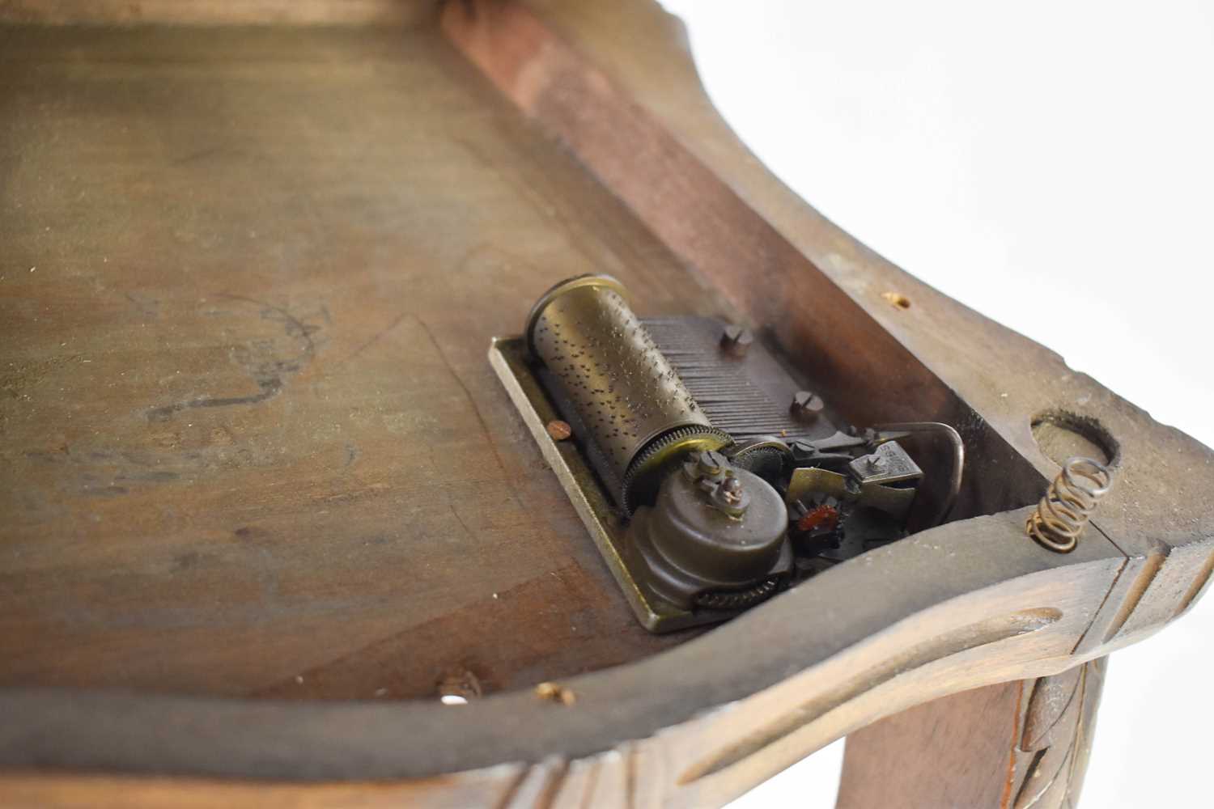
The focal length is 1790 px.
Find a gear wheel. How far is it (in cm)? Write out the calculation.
Position in the image: (655, 459)
Endpoints: (621, 491), (714, 427)
Apparent size = sqrt((714 - 621)**2 + (491 - 427)**2) = 113 px
Physical size ~ 1.9 cm
Depth = focal length * physical size / apparent size = 1790 * 1.9 / 113 = 30.1 cm
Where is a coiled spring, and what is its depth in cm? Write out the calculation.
Position in the image: (1068, 503)
Endpoints: (1042, 544), (1097, 461)
Apparent size = sqrt((1097 - 1042)**2 + (544 - 461)**2) = 100 px
Physical size ~ 1.6 cm
Depth = focal length * physical size / apparent size = 1790 * 1.6 / 100 = 28.6 cm
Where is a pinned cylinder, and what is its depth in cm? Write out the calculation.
Position in the image: (618, 383)
Endpoints: (558, 285), (667, 467)
Apparent size = sqrt((667 - 558)**2 + (467 - 285)**2) = 212 px
Physical size ~ 3.8 cm
Depth = focal length * physical size / apparent size = 1790 * 3.8 / 212 = 32.1 cm
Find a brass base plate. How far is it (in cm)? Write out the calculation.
Position in the image: (587, 490)
Endpoints: (494, 337), (674, 628)
Apparent size = sqrt((674 - 494)**2 + (628 - 337)**2) = 342 px
Physical size ~ 6.0 cm
Depth = focal length * physical size / apparent size = 1790 * 6.0 / 342 = 31.4 cm
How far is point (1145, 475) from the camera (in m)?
0.320
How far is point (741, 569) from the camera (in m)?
0.291
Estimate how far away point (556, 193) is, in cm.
41.2
